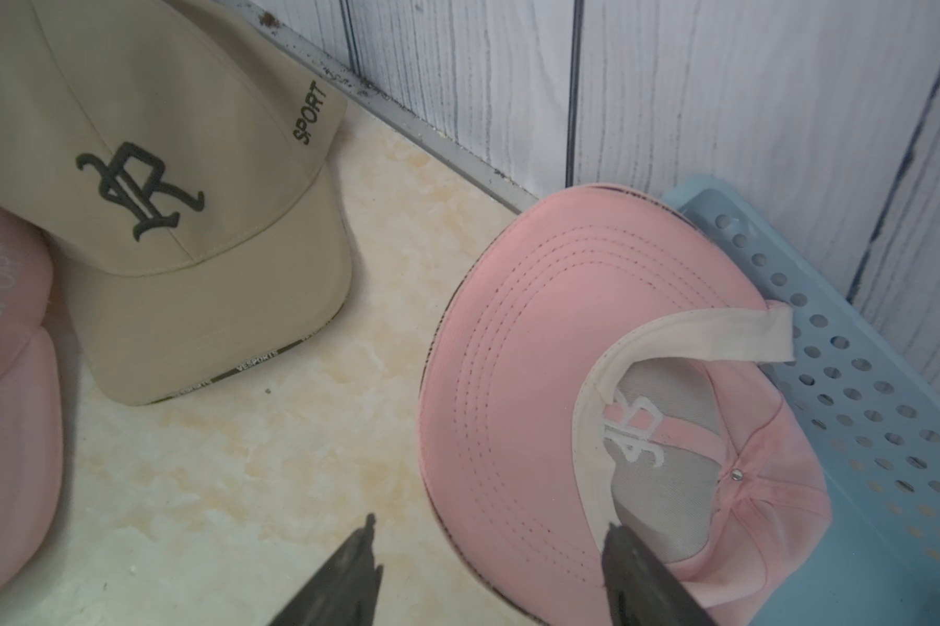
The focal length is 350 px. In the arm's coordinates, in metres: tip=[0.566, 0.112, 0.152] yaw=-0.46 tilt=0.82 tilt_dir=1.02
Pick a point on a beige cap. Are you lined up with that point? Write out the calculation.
Beige cap: pixel (168, 127)
Going straight down, the gripper lands at: (486, 517)
Error right in the picture ~ -0.172 m
Error up in the picture ~ 0.173 m
Picture right, in the arm's axes = (cos(yaw), sin(yaw)) = (cos(-0.46), sin(-0.46)) = (0.896, -0.444)
Picture up, in the arm's axes = (-sin(yaw), cos(yaw)) = (0.444, 0.896)
Move = error right * picture right + error up * picture up = -0.172 * (0.896, -0.444) + 0.173 * (0.444, 0.896) = (-0.077, 0.231) m
Goal = tip + move = (0.566, 0.112) + (-0.077, 0.231) = (0.489, 0.343) m
Length of the move = sqrt((-0.077)**2 + 0.231**2) = 0.243 m
Lined up (within 0.02 m)? 0.243 >= 0.02, so no
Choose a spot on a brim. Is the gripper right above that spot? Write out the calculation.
Brim: pixel (172, 331)
Going straight down, the gripper lands at: (486, 517)
Error right in the picture ~ -0.190 m
Error up in the picture ~ 0.088 m
Picture right, in the arm's axes = (cos(yaw), sin(yaw)) = (cos(-0.46), sin(-0.46)) = (0.896, -0.444)
Picture up, in the arm's axes = (-sin(yaw), cos(yaw)) = (0.444, 0.896)
Move = error right * picture right + error up * picture up = -0.190 * (0.896, -0.444) + 0.088 * (0.444, 0.896) = (-0.131, 0.163) m
Goal = tip + move = (0.566, 0.112) + (-0.131, 0.163) = (0.435, 0.275) m
Length of the move = sqrt((-0.131)**2 + 0.163**2) = 0.209 m
Lined up (within 0.02 m)? 0.209 >= 0.02, so no
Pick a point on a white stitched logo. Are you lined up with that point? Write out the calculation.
White stitched logo: pixel (632, 437)
Going straight down, the gripper lands at: (486, 517)
Error right in the picture ~ 0.081 m
Error up in the picture ~ 0.031 m
Picture right, in the arm's axes = (cos(yaw), sin(yaw)) = (cos(-0.46), sin(-0.46)) = (0.896, -0.444)
Picture up, in the arm's axes = (-sin(yaw), cos(yaw)) = (0.444, 0.896)
Move = error right * picture right + error up * picture up = 0.081 * (0.896, -0.444) + 0.031 * (0.444, 0.896) = (0.086, -0.008) m
Goal = tip + move = (0.566, 0.112) + (0.086, -0.008) = (0.652, 0.104) m
Length of the move = sqrt(0.086**2 + (-0.008)**2) = 0.086 m
Lined up (within 0.02 m)? 0.086 >= 0.02, so no
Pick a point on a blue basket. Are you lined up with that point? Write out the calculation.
Blue basket: pixel (906, 559)
Going straight down, the gripper lands at: (486, 517)
Error right in the picture ~ 0.269 m
Error up in the picture ~ -0.030 m
Picture right, in the arm's axes = (cos(yaw), sin(yaw)) = (cos(-0.46), sin(-0.46)) = (0.896, -0.444)
Picture up, in the arm's axes = (-sin(yaw), cos(yaw)) = (0.444, 0.896)
Move = error right * picture right + error up * picture up = 0.269 * (0.896, -0.444) + (-0.030) * (0.444, 0.896) = (0.228, -0.146) m
Goal = tip + move = (0.566, 0.112) + (0.228, -0.146) = (0.794, -0.034) m
Length of the move = sqrt(0.228**2 + (-0.146)**2) = 0.271 m
Lined up (within 0.02 m)? 0.271 >= 0.02, so no
